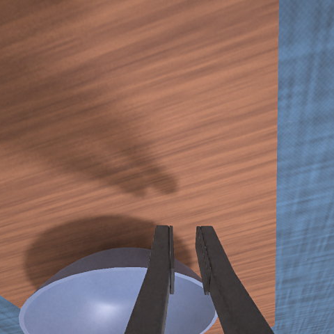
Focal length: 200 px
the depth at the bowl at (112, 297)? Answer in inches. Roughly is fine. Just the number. 8
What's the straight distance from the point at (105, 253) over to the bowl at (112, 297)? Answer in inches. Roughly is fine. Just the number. 4
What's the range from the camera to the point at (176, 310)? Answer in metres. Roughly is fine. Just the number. 0.19
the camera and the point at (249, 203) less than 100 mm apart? No.
